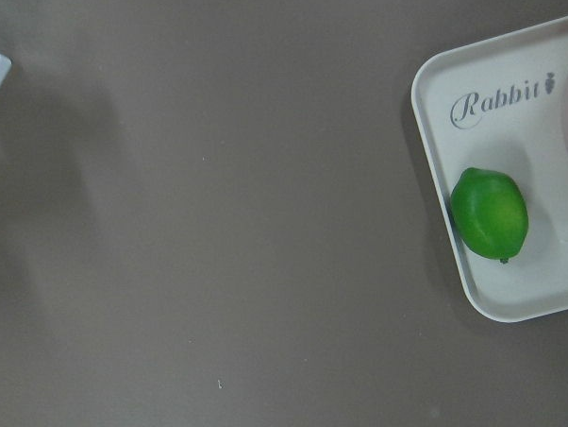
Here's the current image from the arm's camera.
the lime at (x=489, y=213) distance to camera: 30.9 centimetres
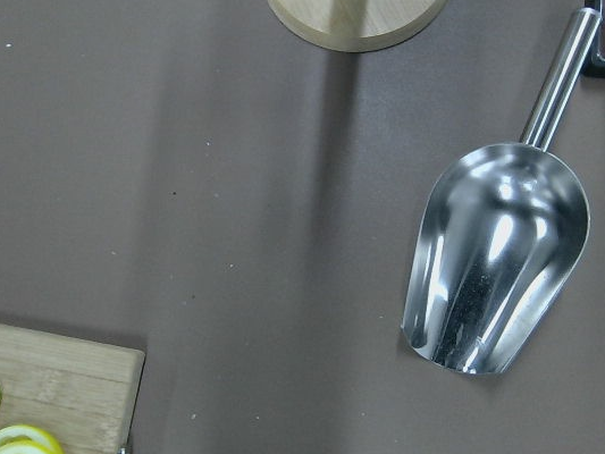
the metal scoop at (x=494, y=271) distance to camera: 32.2 centimetres
